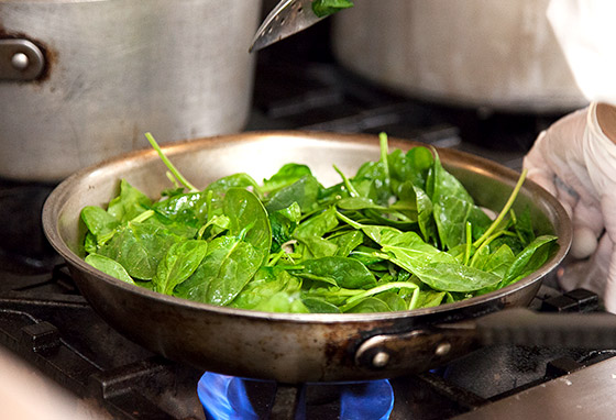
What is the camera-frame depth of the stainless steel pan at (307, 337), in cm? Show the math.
Edge pixels: (47, 240), (571, 240)
Actual size parallel to the image plane ≈ 29.6 cm
Size in pixels = 571 - 47 = 524 px
Focal length ≈ 1930 px
Depth = focal length × actual size / size in pixels = 1930 × 29.6 / 524 = 109.0 cm
